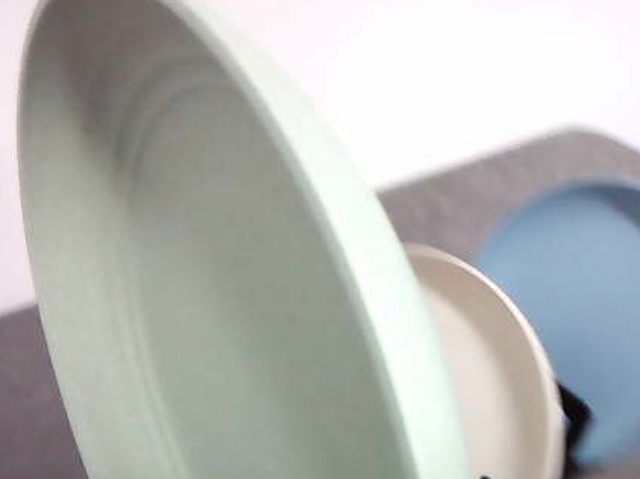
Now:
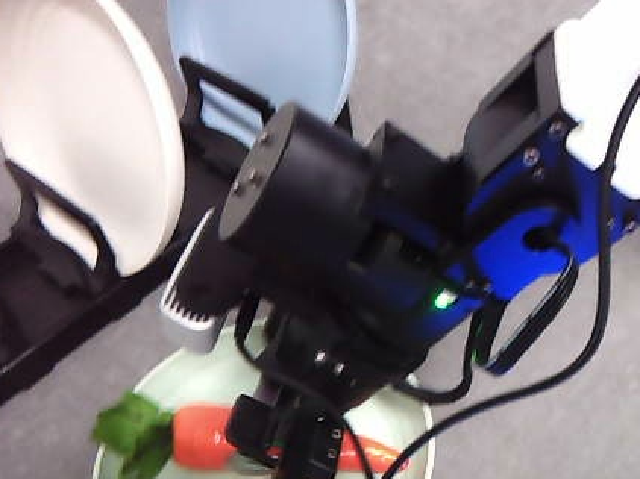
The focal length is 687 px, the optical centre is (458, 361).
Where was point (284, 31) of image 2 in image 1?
[595, 333]
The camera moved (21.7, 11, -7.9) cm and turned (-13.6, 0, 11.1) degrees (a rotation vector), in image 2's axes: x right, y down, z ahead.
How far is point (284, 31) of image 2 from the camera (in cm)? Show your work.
Match in image 1: (595, 333)
Lens distortion: small
With the camera's turn undone = (595, 333) rotated by (13.6, 0, -11.1) degrees = (576, 138)
Shift in x = 576 - 284 = 292 px
Pixels from centre = 576 - 458 = 118 px
Depth = (focal length × move right - pixels from centre × move ahead) / shift = (687 × 21.7 - 118 × (-7.9)) / 292 = (14907.9 - (-932.2)) / 292 = 15840.1 / 292 = 54.2 cm
